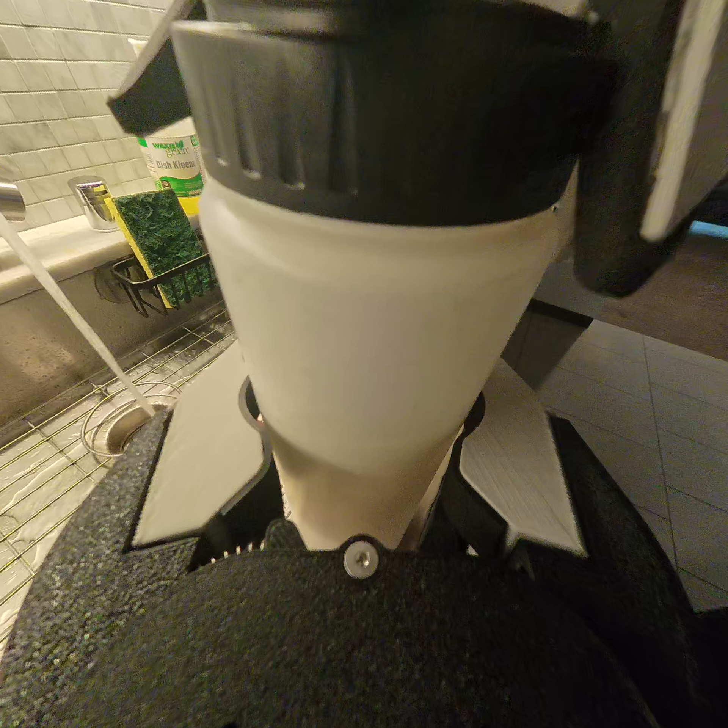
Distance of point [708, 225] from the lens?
The depth is 129.2 in.
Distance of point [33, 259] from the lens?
The depth is 7.9 in.
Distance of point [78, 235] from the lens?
The depth is 16.4 in.
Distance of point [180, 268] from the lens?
The depth is 17.2 in.
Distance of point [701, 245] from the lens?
The depth is 112.8 in.
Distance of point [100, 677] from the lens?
The depth is 1.6 in.
